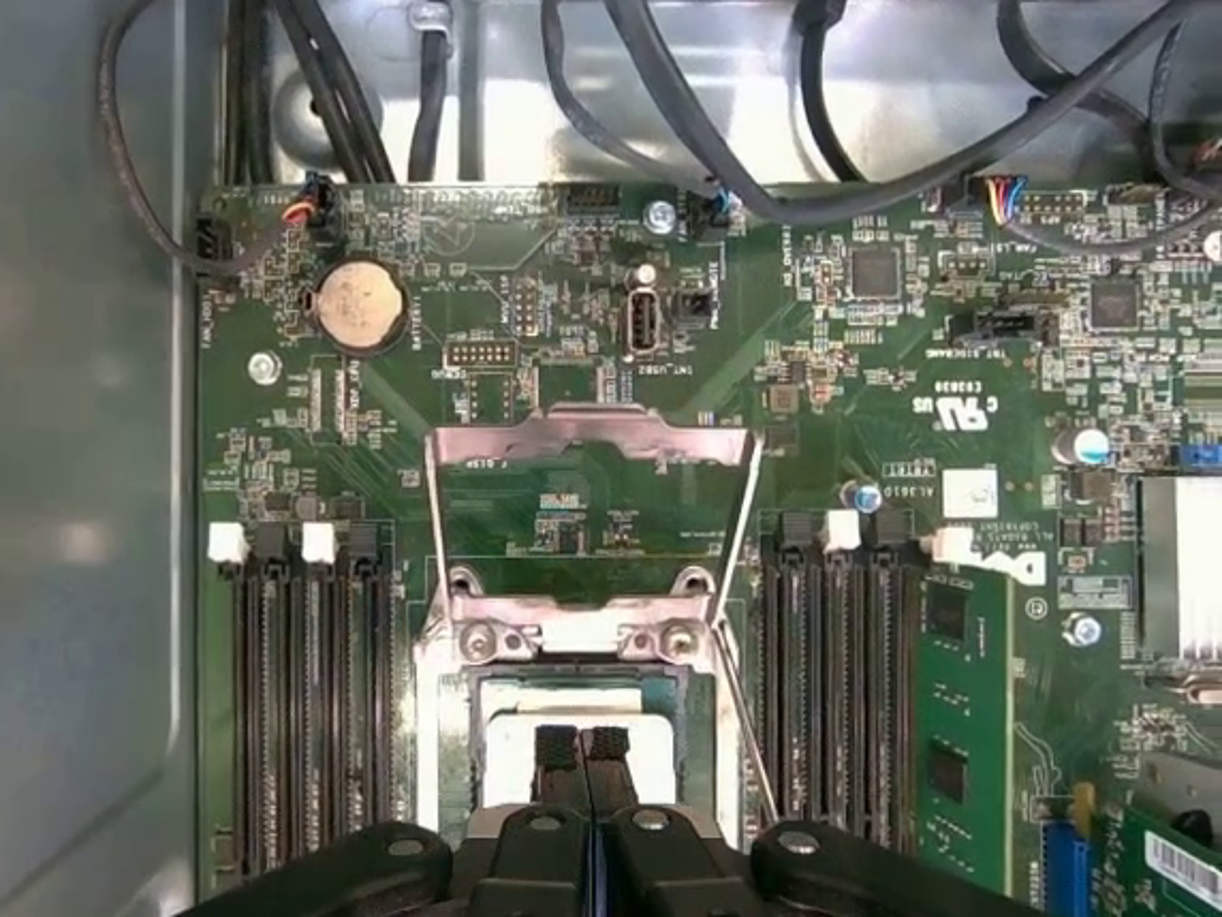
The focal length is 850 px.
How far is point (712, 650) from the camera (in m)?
0.20
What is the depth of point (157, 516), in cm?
18.7
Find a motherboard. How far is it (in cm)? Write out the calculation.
Pixel: (530, 437)
Edge pixels: (206, 548), (1206, 566)
Span in pixels = √((1206 - 206)² + (566 - 548)²) = 1000 px
True span ≈ 22.3 cm
Depth = focal length × true span / span in pixels = 850 × 22.3 / 1000 = 19.0 cm
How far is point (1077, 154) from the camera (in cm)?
21.4
